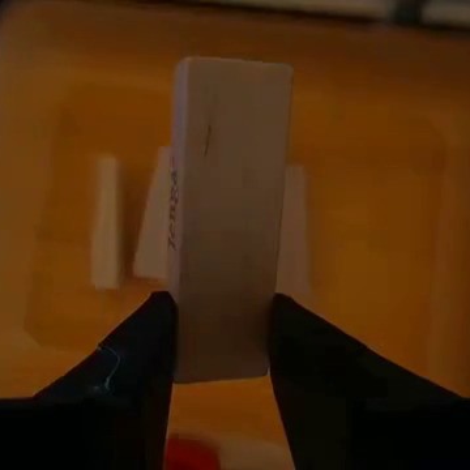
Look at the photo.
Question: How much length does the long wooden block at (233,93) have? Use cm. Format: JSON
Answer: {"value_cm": 7.2}

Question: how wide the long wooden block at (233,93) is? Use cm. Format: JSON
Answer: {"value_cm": 2.5}

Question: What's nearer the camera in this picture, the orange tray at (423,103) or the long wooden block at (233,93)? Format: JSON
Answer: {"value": "long wooden block"}

